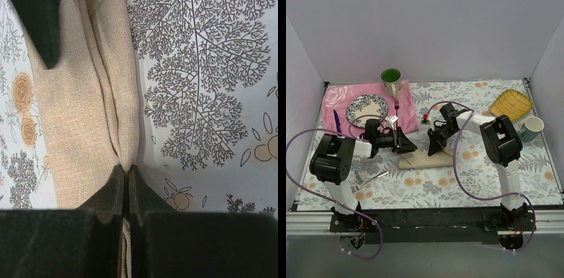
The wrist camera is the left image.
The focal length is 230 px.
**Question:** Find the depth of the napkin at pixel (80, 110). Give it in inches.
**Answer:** 6.3 inches

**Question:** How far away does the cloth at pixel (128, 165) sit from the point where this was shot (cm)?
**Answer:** 13.5 centimetres

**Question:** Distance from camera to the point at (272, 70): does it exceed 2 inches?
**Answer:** yes

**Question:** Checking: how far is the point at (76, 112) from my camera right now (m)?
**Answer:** 0.162 metres

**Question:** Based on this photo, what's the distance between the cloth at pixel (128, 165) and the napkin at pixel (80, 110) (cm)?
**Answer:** 5.6 centimetres

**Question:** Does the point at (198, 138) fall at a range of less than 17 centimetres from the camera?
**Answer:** yes

